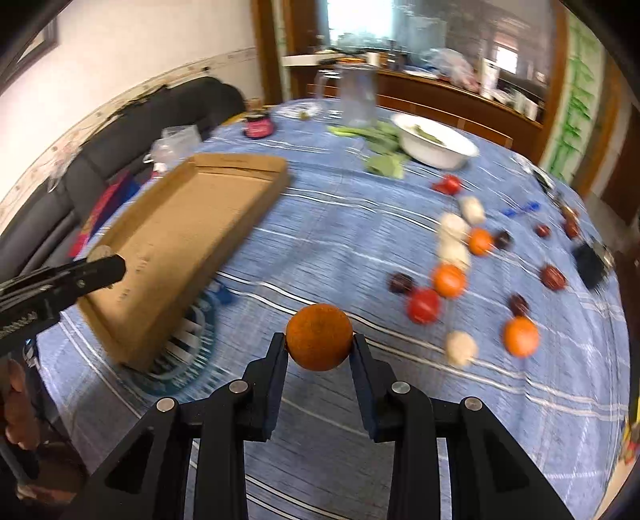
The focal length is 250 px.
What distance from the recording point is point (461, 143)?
33.6 cm

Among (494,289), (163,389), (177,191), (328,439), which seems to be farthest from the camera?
(177,191)

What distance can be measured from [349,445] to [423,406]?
0.371 feet

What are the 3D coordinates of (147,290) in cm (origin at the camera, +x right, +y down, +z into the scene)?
(-19.1, 1.6, 23.1)

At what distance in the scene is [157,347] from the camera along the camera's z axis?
184 mm

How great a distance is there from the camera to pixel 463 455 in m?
0.05

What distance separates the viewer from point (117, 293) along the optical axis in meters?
0.23

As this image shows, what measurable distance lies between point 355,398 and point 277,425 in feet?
0.20

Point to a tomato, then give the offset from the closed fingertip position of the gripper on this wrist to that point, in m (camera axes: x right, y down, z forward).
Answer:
[424,306], offset (0.086, -0.012, 0.054)

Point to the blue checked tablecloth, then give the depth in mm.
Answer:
(340, 224), 272 mm

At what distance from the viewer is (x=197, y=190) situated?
0.34 metres

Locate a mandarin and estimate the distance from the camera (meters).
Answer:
[319,337], 0.109 meters

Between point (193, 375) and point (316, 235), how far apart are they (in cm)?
18.6

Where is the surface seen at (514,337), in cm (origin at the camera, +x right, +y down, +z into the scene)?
(17.5, 5.4, 16.0)

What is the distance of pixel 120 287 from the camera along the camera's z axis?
236 mm

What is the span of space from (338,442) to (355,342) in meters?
0.10

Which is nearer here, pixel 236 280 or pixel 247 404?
pixel 247 404

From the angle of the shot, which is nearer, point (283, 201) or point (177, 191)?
point (283, 201)

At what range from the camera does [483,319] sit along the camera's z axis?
0.19 metres

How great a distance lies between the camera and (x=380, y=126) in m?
0.42
